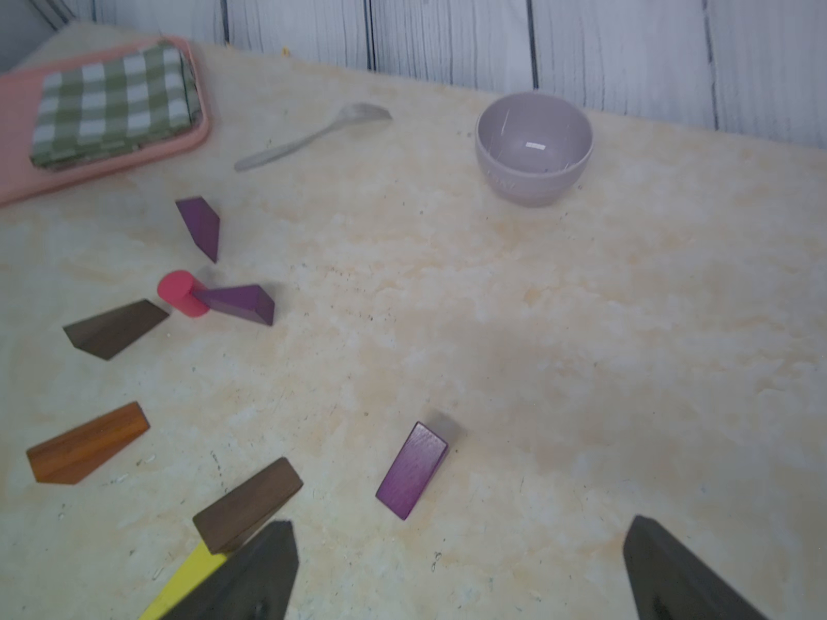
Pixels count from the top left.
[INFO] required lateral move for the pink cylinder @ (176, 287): Left
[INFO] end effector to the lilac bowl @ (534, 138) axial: 35.0 centimeters
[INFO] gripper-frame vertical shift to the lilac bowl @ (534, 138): Up: 9.2 centimeters
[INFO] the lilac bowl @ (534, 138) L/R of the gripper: Right
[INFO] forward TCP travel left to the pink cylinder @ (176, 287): 21.8 centimeters
